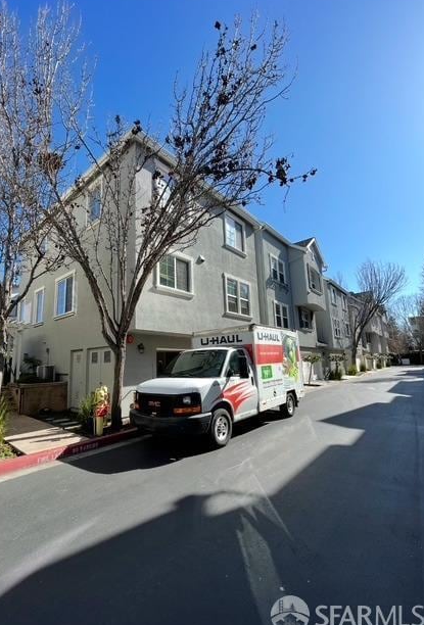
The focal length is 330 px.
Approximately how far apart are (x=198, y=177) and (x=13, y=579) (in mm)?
8487

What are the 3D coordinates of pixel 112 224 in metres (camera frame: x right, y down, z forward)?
(-2.98, -2.67, 10.01)

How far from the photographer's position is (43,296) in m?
16.9

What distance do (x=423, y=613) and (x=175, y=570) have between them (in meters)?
2.01

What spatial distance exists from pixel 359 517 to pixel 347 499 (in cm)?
49

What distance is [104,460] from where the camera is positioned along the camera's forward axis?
6885 mm

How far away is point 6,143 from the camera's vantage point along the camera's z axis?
7.18 meters

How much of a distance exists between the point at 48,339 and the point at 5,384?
8.55 ft

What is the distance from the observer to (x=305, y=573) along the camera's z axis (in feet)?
9.87

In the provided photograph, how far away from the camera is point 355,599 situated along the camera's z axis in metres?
2.65

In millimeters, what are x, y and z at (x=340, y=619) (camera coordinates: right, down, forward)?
(953, 2270, 2484)

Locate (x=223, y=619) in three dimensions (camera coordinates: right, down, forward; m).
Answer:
(0.08, 2.27, 2.48)

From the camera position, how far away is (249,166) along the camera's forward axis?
8.76 m

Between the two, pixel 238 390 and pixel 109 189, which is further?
pixel 109 189

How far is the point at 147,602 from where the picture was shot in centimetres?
269

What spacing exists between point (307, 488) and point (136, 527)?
2.49m

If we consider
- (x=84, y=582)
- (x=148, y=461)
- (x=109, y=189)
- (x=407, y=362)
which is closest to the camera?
(x=84, y=582)

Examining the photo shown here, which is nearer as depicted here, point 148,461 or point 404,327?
point 148,461

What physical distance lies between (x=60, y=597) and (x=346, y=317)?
41.4 meters

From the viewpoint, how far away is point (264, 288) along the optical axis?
20.0 metres

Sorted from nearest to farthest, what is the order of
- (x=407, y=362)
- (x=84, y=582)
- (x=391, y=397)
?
(x=84, y=582) < (x=391, y=397) < (x=407, y=362)

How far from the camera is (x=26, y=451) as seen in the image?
7.07 meters

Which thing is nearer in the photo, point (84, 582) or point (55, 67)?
point (84, 582)
